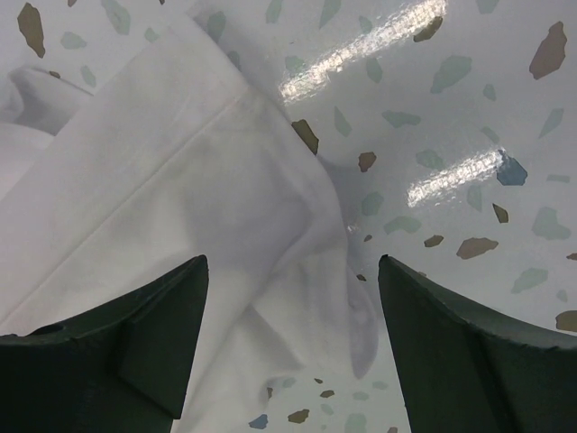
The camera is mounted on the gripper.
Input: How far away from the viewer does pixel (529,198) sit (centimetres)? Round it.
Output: 18 centimetres from the camera.
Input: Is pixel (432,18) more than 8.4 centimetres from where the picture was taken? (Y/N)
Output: Y
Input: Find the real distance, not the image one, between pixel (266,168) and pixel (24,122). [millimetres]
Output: approx 148 millimetres
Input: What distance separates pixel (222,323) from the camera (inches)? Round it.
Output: Estimated at 8 inches.
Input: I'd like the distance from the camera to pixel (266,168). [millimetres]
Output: Roughly 191 millimetres.
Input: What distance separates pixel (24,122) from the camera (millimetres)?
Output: Its depth is about 206 millimetres.
